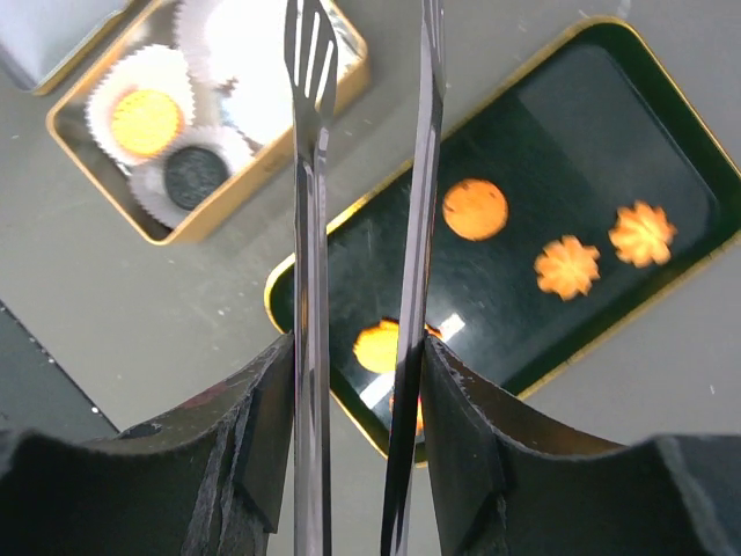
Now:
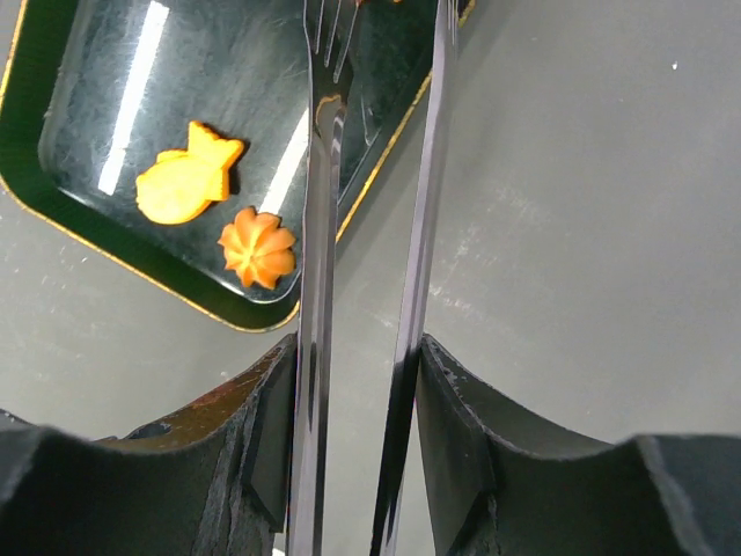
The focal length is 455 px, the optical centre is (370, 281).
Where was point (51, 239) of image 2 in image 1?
[259, 338]
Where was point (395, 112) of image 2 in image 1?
[547, 356]
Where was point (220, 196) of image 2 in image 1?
hidden
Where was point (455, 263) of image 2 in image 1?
hidden
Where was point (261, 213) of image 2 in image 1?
hidden
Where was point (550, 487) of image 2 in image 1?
on the gripper
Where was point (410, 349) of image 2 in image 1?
on the gripper
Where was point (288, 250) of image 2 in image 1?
hidden
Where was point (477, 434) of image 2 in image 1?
on the gripper
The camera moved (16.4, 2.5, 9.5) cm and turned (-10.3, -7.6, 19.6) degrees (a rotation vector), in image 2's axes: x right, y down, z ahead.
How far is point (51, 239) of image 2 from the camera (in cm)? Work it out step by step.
Same point in image 1: (259, 338)
Lens distortion: small
Without the rotation = (259, 338) rotated by (10.3, 7.6, -19.6) degrees = (332, 280)
Disparity in x = 332 − 51 = 281 px
Pixels from centre = 332 − 370 = -38 px
Depth = (focal length × move right − pixels from centre × move ahead) / disparity = (455 × 16.4 − (-38) × 9.5) / 281 = (7462 − (-361)) / 281 = 7823 / 281 = 27.8 cm
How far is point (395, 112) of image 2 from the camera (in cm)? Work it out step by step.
Same point in image 1: (547, 356)
Lens distortion: small
Without the rotation = (547, 356) rotated by (10.3, 7.6, -19.6) degrees = (621, 199)
Disparity in x = 621 − 395 = 226 px
Pixels from centre = 621 − 370 = 251 px
Depth = (focal length × move right − pixels from centre × move ahead) / disparity = (455 × 16.4 − 251 × 9.5) / 226 = (7462 − 2384.5) / 226 = 5077.5 / 226 = 22.5 cm
